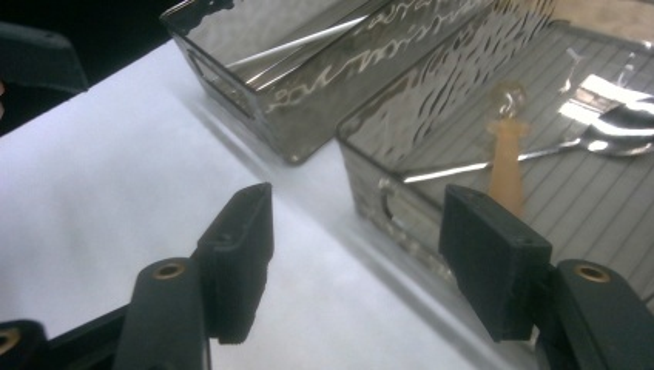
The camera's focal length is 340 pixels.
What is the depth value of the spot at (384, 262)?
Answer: 20.4 cm
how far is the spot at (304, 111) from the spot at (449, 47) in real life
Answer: 9.9 cm
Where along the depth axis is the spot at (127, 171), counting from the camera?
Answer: 28.9 cm
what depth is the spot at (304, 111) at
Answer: 22.6 cm
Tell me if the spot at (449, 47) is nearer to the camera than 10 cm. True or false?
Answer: false
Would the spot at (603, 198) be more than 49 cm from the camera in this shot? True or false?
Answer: false
